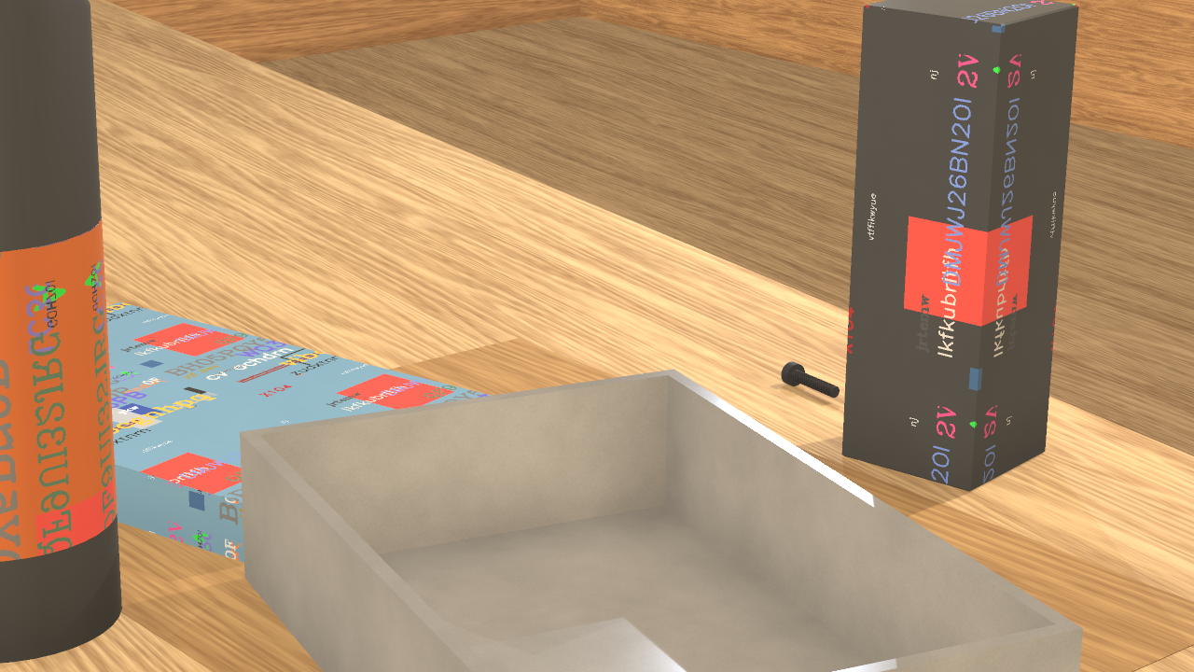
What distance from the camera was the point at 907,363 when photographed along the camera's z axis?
104.6cm

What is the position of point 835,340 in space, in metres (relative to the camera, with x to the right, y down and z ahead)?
(0.125, 0.002, 1.244)

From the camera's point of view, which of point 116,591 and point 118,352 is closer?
point 116,591

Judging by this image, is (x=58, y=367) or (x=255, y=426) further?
(x=255, y=426)

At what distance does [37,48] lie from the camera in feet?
2.655

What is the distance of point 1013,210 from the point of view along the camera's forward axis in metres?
1.017

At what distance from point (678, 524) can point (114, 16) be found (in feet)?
4.137

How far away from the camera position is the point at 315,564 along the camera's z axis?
85.4 cm

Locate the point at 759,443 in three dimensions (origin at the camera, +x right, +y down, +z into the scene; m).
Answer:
(0.064, 0.042, 0.929)

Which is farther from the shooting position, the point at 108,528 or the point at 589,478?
the point at 589,478

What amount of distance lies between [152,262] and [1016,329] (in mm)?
548

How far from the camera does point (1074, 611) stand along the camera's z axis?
921 millimetres

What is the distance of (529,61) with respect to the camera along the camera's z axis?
4.994 metres

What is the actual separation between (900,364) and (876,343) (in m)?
0.015

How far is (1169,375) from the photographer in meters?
3.079

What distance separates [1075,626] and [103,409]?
14.16 inches

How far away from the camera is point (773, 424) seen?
1.120 meters

